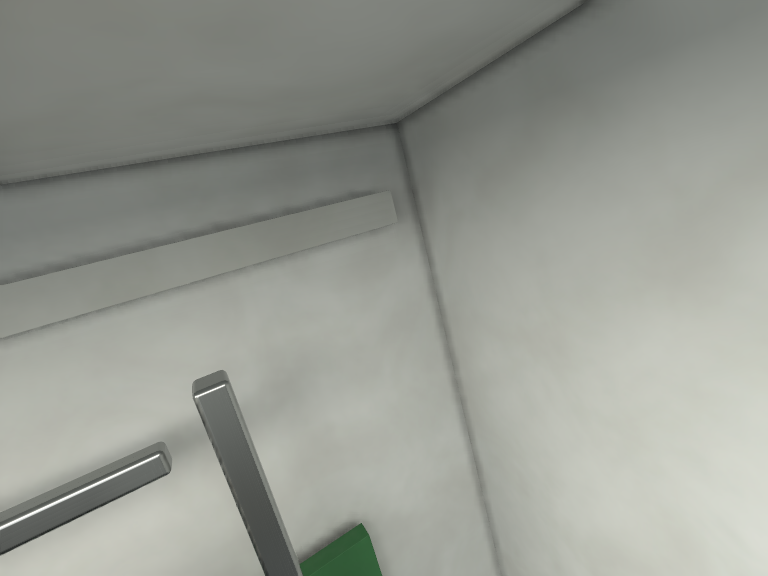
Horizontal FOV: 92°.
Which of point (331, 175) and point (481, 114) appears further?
point (331, 175)

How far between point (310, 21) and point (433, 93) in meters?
0.56

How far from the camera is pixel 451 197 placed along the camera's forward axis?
1070mm

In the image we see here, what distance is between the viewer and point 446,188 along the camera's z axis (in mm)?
1076

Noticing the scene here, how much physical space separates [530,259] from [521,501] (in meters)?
0.89

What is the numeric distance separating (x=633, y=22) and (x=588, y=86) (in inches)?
4.04

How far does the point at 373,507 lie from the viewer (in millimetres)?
1257

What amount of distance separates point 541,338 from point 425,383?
0.50 meters

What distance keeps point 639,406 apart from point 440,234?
0.68m

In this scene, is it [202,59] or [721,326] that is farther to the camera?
[721,326]

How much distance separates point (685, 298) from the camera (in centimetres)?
63.3

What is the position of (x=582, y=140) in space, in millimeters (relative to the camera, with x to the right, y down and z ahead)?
(375, -278, 696)

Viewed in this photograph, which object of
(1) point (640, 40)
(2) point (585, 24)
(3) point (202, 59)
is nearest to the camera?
(3) point (202, 59)

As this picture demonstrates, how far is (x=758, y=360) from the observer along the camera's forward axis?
573mm

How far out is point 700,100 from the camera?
21.01 inches

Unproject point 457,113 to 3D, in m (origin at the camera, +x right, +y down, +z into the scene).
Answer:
(0.188, -0.447, 0.945)

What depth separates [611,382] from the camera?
811mm

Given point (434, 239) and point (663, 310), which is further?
point (434, 239)

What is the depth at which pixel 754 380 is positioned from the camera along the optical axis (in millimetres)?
586

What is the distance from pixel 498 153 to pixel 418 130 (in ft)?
1.05

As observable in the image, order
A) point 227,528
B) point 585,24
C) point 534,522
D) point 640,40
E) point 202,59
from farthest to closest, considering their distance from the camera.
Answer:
point 534,522
point 227,528
point 585,24
point 640,40
point 202,59

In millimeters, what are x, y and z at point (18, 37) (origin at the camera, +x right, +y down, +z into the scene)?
(-348, -239, 352)

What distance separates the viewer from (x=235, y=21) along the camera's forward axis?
0.42 meters
